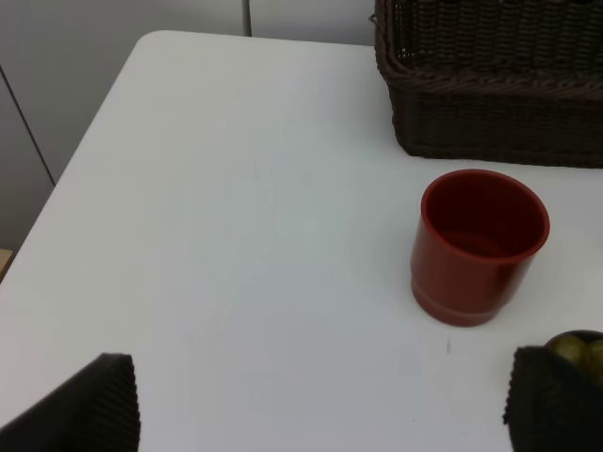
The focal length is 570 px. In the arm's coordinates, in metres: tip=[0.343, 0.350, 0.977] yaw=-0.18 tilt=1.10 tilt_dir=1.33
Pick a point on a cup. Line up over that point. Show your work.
Cup: pixel (480, 244)
Going straight down, the gripper lands: below the picture
Gap right in the picture: about 0.157 m
Gap up in the picture: about 0.211 m
Picture right, in the arm's axes = (cos(yaw), sin(yaw)) = (cos(-0.18), sin(-0.18)) = (0.984, -0.179)
Picture up, in the arm's axes = (-sin(yaw), cos(yaw)) = (0.179, 0.984)
Move = gap right * picture right + gap up * picture up = 0.157 * (0.984, -0.179) + 0.211 * (0.179, 0.984) = (0.192, 0.180) m
Goal = tip + move = (0.343, 0.350) + (0.192, 0.180) = (0.535, 0.530) m
Length of the move = sqrt(0.192^2 + 0.180^2) = 0.263 m
Lined up already (within 0.02 m)? 0.263 >= 0.02, so no
